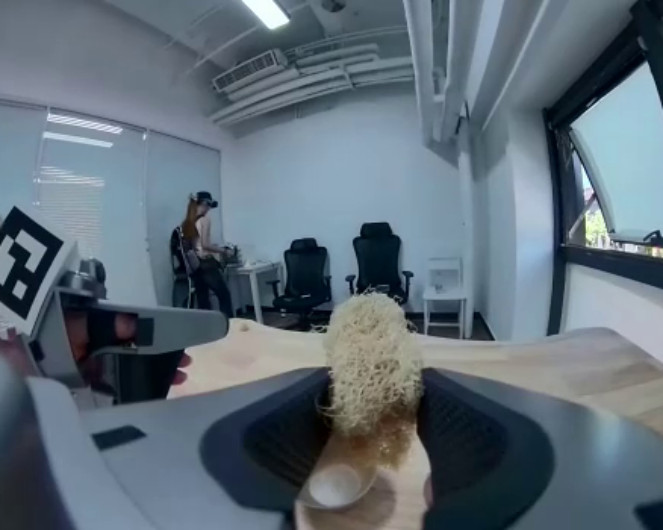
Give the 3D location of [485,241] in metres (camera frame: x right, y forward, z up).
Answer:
(1.424, 1.823, 0.219)

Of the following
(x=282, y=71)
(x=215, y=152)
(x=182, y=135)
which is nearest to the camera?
(x=282, y=71)

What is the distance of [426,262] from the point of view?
235.4cm

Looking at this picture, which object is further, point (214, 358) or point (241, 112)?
point (241, 112)

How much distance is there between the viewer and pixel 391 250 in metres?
2.41

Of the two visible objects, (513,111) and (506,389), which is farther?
(513,111)

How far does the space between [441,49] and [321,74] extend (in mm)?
1288

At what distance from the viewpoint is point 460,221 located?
2.15 metres

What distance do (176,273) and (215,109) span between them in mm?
2463

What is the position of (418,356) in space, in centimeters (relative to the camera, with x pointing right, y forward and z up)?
(4.1, 10.1, -4.5)

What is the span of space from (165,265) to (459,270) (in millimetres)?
3263

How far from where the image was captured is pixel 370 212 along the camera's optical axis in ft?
8.38

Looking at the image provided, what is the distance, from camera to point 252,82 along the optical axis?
2.32 metres

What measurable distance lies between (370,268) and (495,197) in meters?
1.43

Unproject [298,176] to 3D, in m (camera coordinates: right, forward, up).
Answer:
(-0.440, 2.865, 1.132)

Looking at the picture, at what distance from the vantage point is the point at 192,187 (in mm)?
2867

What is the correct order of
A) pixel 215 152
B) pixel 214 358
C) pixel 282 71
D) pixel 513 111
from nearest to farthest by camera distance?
pixel 214 358 < pixel 513 111 < pixel 282 71 < pixel 215 152

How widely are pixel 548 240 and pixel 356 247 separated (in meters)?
1.83

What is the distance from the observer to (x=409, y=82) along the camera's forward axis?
85.13 inches

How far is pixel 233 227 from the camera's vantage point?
330.6 cm

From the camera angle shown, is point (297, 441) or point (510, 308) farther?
point (510, 308)

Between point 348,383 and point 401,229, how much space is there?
2.50 m

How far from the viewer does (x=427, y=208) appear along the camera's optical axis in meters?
2.29
